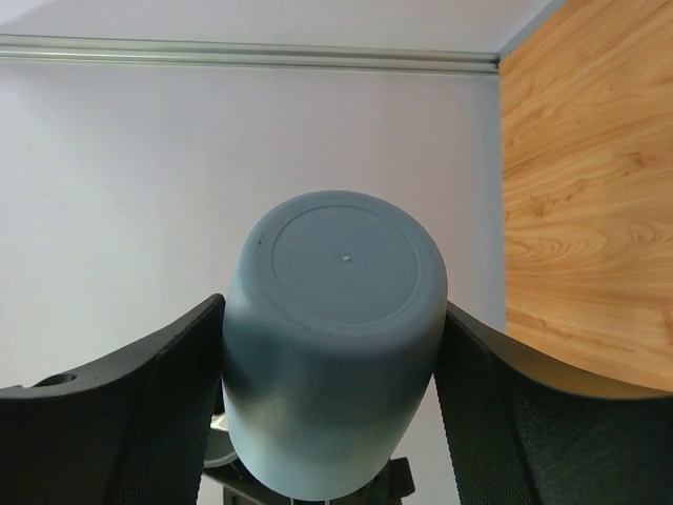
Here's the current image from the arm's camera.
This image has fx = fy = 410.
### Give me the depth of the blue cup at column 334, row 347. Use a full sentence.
The estimated depth of the blue cup at column 334, row 347 from the camera is 3.2 inches.

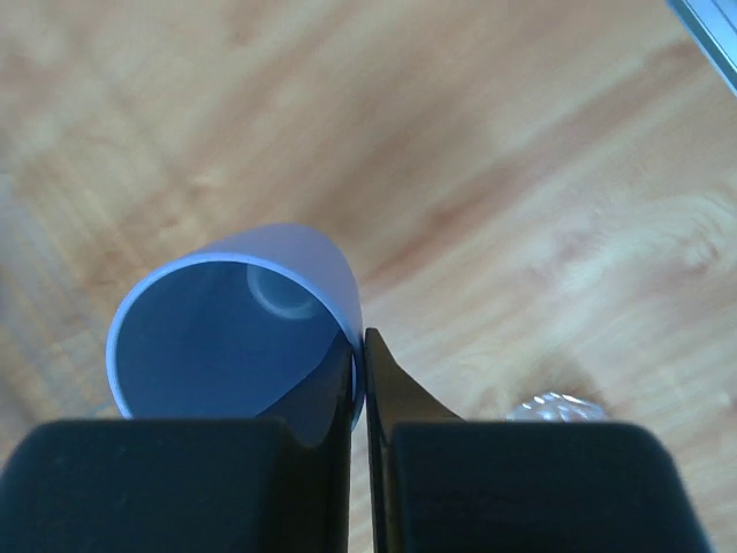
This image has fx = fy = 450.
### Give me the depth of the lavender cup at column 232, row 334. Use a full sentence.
The estimated depth of the lavender cup at column 232, row 334 from the camera is 7.2 inches.

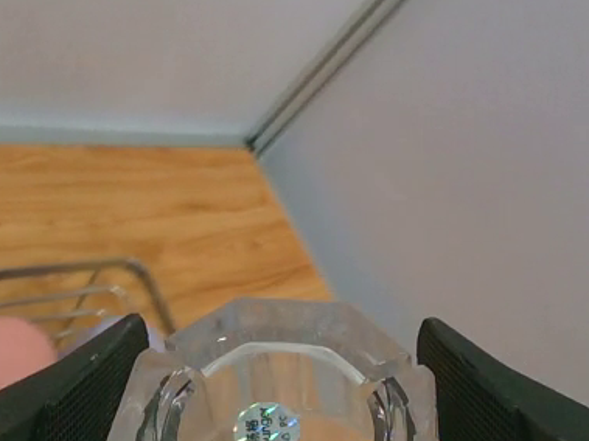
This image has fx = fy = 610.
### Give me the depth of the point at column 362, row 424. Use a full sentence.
The estimated depth of the point at column 362, row 424 from the camera is 4.4 inches.

